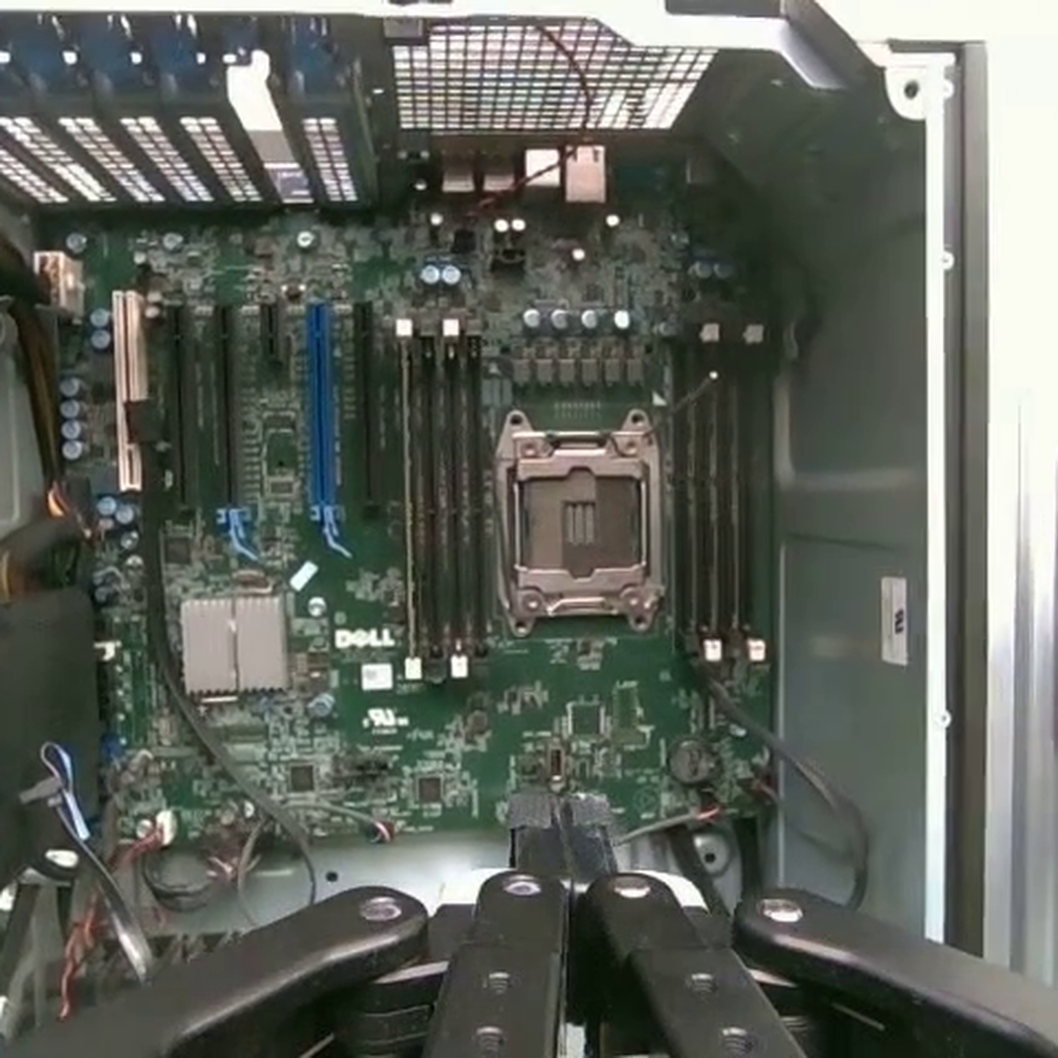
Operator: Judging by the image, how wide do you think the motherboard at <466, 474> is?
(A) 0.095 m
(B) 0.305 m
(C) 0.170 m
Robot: B
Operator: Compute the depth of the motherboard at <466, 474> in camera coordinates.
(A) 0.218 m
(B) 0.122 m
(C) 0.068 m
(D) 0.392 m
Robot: D
